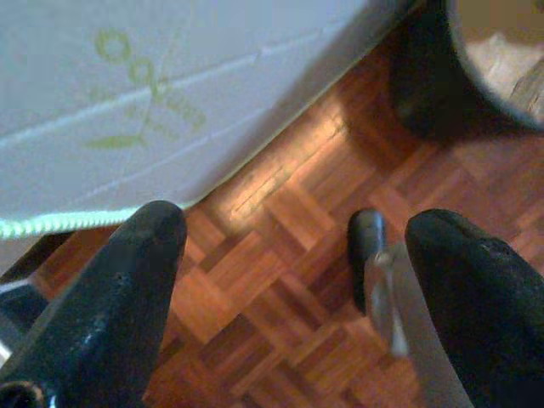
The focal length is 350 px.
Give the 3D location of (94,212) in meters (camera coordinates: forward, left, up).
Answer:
(0.263, 0.137, -0.006)

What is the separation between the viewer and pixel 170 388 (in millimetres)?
653

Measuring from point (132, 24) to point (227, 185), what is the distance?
0.501 meters

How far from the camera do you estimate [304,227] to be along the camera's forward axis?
63.6 centimetres

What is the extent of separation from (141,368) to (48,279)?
0.688 metres

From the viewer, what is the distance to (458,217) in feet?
0.291

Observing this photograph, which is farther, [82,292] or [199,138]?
[199,138]

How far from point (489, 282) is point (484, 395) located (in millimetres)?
23

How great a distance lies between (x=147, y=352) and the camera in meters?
0.073

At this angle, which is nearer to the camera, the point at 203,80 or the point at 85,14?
the point at 85,14

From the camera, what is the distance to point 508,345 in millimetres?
61

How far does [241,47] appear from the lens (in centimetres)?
21.2

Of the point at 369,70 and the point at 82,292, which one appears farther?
the point at 369,70

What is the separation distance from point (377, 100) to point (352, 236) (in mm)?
250

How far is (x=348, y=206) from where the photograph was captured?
63.1cm

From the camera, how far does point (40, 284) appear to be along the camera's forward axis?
0.625 metres

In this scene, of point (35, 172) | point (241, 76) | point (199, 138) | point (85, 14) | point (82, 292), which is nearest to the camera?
point (82, 292)

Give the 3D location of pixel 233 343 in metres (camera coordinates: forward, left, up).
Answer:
(0.646, 0.074, -0.263)

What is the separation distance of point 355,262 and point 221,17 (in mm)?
514

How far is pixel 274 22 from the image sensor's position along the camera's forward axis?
215 mm

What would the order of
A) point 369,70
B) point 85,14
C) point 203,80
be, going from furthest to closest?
point 369,70 → point 203,80 → point 85,14

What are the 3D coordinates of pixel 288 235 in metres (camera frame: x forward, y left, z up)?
(0.637, -0.030, -0.056)

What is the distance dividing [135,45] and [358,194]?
1.743ft
